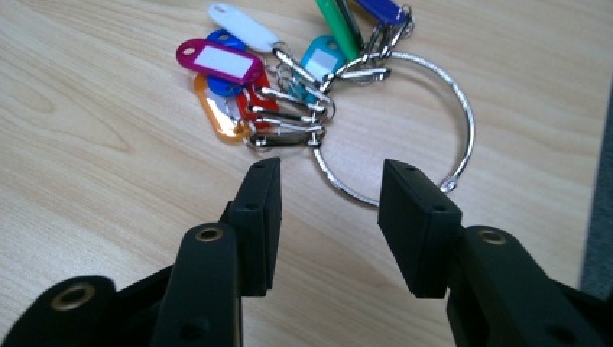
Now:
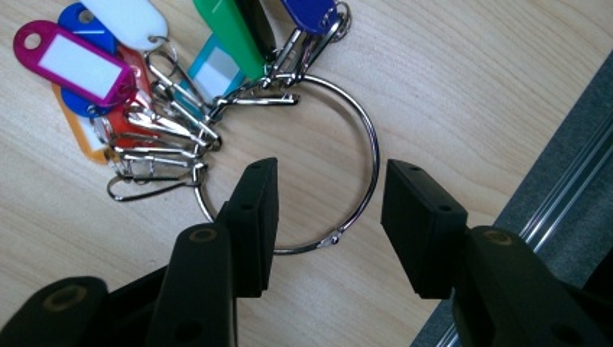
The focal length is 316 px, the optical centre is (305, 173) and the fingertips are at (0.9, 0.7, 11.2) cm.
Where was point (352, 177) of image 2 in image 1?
[447, 134]
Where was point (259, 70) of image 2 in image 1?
[355, 54]
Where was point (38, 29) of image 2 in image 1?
[193, 44]
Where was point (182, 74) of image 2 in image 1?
[297, 63]
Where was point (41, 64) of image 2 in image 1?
[195, 62]
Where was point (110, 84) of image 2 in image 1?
[245, 70]
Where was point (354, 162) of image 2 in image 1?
[446, 122]
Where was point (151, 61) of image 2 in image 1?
[268, 65]
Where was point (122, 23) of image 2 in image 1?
[250, 36]
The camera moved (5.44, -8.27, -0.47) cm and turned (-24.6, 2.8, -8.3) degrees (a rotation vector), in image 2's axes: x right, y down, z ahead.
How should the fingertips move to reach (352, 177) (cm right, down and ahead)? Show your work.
In image 1: (447, 134)
Lens distortion: small
With the camera's turn undone = (447, 134) rotated by (24.6, -2.8, 8.3) degrees = (463, 6)
Disparity in y = 6 - 177 = -171 px
Pixels from centre = 6 - 173 = -167 px
Depth = (focal length * move down - pixels from centre * move ahead) / disparity = (316 * (-8.27) - (-167) * (-0.47)) / (-171) = (-2613.32 - 78.49) / (-171) = -2691.81 / (-171) = 15.7 cm
Right of the camera = (x - centre x) * depth / focal length = (352 - 305) * 15.7 / 316 = 2.3 cm
Down from the camera = (y - centre y) * depth / focal length = (177 - 173) * 15.7 / 316 = 0.2 cm
From the fingertips = (right, down, depth) - fingertips = (2.3, 0.2, 15.7) - (0.9, 0.7, 11.2) = (1.4, -0.5, 4.5) cm
Between the fingers? no
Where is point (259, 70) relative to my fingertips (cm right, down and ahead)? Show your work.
In image 1: (355, 54)
Lens distortion: small
With the camera's turn undone = (355, 54) rotated by (24.6, -2.8, 8.3) degrees = (386, -131)
Disparity in y = -131 - 70 = -201 px
Pixels from centre = -131 - 173 = -304 px
Depth = (focal length * move down - pixels from centre * move ahead) / disparity = (316 * (-8.27) - (-304) * (-0.47)) / (-201) = (-2613.32 - 142.88) / (-201) = -2756.2 / (-201) = 13.7 cm
Right of the camera = (x - centre x) * depth / focal length = (259 - 305) * 13.7 / 316 = -2.0 cm
Down from the camera = (y - centre y) * depth / focal length = (70 - 173) * 13.7 / 316 = -4.5 cm
From the fingertips = (right, down, depth) - fingertips = (-2.0, -4.5, 13.7) - (0.9, 0.7, 11.2) = (-2.9, -5.2, 2.5) cm
Between the fingers? no
